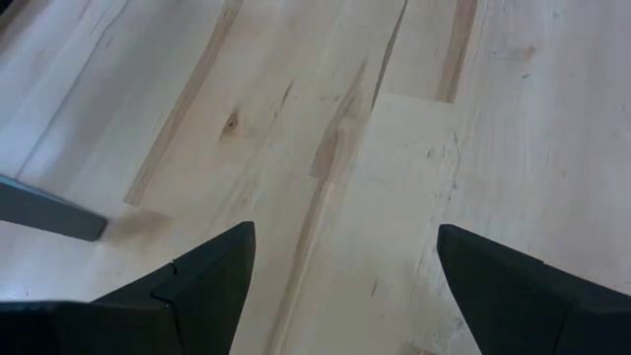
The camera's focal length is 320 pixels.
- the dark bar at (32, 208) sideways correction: Left by 14.6 centimeters
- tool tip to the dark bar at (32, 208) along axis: 3.9 centimeters
